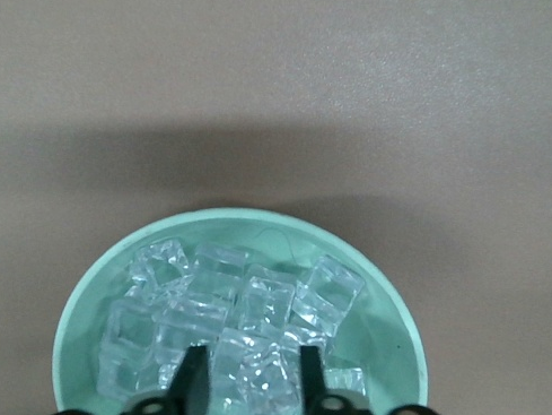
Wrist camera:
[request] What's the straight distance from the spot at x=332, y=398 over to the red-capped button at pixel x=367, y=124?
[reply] Not found.
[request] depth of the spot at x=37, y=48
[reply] 0.187 m.
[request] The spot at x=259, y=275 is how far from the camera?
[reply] 0.183 m.
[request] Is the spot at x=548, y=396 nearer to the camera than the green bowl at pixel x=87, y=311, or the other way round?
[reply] The green bowl at pixel x=87, y=311.
